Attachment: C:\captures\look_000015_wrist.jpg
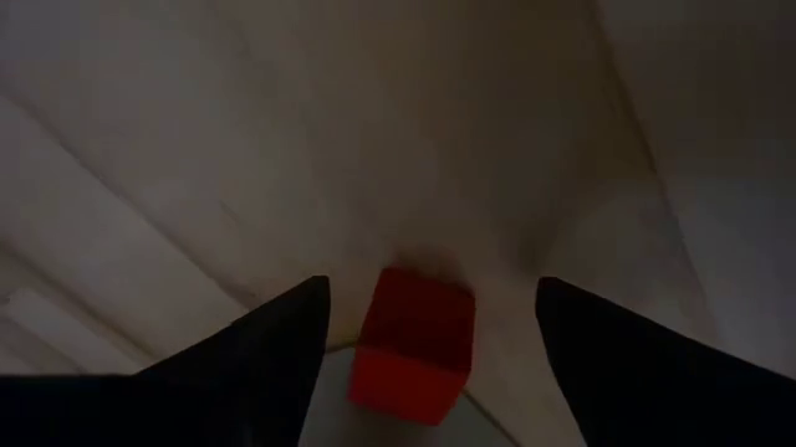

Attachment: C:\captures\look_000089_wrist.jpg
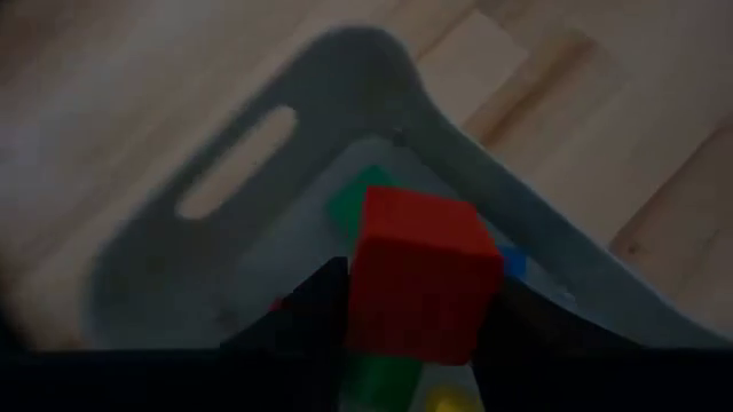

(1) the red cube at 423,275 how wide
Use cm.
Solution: 3.1 cm
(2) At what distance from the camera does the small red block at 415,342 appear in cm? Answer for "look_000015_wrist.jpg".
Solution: 10.5 cm
